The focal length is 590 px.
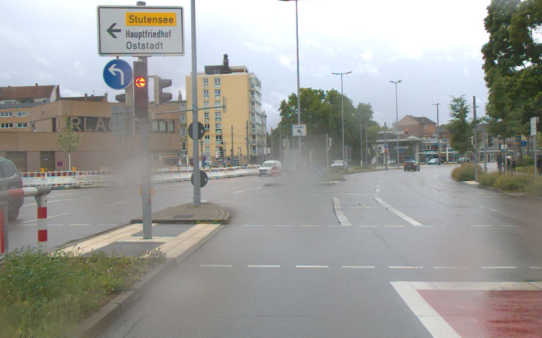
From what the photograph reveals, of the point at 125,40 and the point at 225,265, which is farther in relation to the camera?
the point at 125,40

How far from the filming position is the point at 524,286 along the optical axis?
24.0 feet

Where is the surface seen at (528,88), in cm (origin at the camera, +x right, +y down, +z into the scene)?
(2021, -601, 4596)

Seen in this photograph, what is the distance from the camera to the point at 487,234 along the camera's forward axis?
13.0 meters

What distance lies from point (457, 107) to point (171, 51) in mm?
43249

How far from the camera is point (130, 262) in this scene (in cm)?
855

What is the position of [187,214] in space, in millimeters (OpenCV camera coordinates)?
(-2325, 1209, 16556)

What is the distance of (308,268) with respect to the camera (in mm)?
8705

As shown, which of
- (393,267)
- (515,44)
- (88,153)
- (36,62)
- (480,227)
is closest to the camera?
(393,267)

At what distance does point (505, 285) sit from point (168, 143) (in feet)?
194

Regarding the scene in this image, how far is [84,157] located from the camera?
5872cm

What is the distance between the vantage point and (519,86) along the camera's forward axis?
4558 cm

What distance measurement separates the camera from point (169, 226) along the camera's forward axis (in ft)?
47.1

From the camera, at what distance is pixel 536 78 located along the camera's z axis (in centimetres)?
4494

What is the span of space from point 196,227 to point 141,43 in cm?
441

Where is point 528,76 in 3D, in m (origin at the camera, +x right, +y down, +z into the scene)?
(20.00, -6.84, 45.39)

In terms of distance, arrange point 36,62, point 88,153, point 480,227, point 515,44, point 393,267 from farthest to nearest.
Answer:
point 88,153 → point 515,44 → point 480,227 → point 36,62 → point 393,267

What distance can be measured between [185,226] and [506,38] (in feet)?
138

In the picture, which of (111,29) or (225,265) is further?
(111,29)

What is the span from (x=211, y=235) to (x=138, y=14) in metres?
4.61

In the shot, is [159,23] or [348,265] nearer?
[348,265]

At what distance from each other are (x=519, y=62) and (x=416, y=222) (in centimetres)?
3758

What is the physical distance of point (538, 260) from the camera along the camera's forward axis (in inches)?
367
